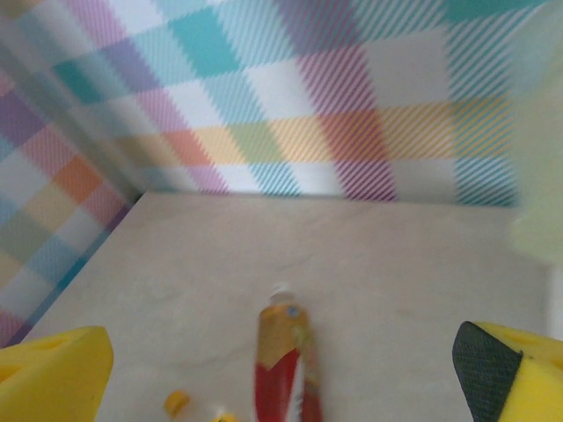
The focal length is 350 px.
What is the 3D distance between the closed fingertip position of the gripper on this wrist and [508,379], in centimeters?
5.2

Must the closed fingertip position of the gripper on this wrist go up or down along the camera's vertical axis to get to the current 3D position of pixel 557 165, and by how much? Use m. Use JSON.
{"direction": "up", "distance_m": 0.061}

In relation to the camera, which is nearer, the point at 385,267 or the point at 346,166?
the point at 385,267

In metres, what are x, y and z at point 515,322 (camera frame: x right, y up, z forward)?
(0.256, -0.119, 0.369)

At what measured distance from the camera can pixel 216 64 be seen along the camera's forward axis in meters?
0.50

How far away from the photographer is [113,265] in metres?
0.73

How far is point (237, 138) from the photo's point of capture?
0.60m

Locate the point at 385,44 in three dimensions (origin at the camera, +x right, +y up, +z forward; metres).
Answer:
(0.120, 0.186, 0.381)

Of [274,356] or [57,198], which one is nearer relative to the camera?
[274,356]

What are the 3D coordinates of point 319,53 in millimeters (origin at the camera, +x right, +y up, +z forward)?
(52, 195, 421)

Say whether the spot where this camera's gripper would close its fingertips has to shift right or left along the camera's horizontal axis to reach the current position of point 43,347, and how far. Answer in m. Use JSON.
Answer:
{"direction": "left", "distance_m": 0.054}

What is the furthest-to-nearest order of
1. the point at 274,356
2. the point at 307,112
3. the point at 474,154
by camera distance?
1. the point at 307,112
2. the point at 474,154
3. the point at 274,356

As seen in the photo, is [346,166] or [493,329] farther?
[346,166]

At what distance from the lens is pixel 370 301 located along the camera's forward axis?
1.478 feet

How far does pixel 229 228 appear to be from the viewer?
0.66m

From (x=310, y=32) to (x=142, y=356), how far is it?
20.51 inches

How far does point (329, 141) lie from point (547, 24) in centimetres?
27.7

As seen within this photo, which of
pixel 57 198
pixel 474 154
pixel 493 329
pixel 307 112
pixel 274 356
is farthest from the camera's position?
pixel 57 198

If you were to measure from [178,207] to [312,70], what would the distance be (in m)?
0.47

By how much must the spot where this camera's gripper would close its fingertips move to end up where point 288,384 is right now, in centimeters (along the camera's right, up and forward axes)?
(1.0, -14.3, 26.1)

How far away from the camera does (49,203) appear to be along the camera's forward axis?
0.77 meters

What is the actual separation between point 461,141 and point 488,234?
0.13 m

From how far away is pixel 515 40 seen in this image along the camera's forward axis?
1.079ft

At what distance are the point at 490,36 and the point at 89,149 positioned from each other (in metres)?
0.81

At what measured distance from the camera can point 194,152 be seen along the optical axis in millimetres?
687

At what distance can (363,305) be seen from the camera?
45.1cm

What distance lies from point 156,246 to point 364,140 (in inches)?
18.53
